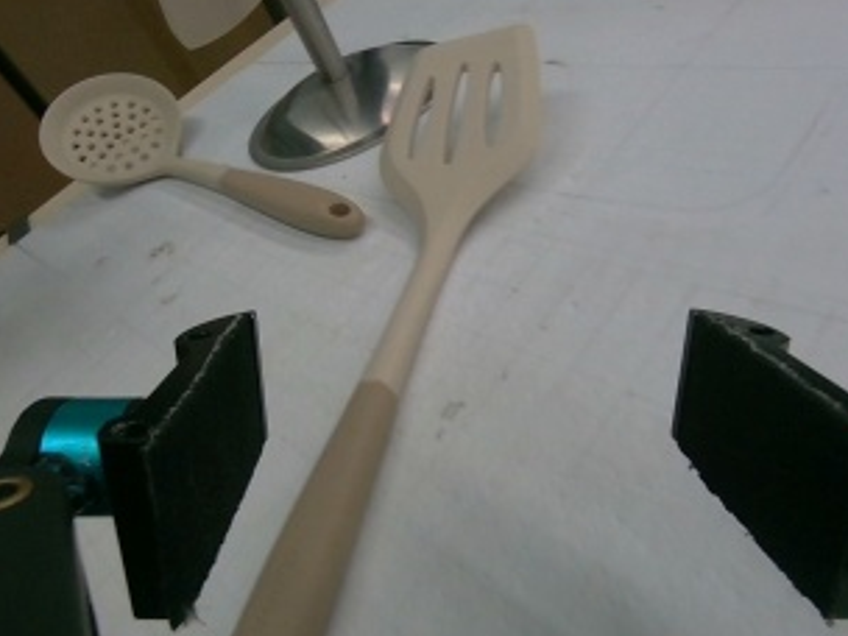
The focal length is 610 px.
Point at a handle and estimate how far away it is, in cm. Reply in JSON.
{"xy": [283, 626], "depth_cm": 15.8}
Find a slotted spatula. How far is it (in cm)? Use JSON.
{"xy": [461, 135], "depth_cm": 27.0}
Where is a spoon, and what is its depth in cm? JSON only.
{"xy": [110, 132], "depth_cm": 46.1}
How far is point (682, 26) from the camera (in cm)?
31.3
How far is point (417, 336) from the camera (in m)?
0.227
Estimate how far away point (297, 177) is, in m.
0.361
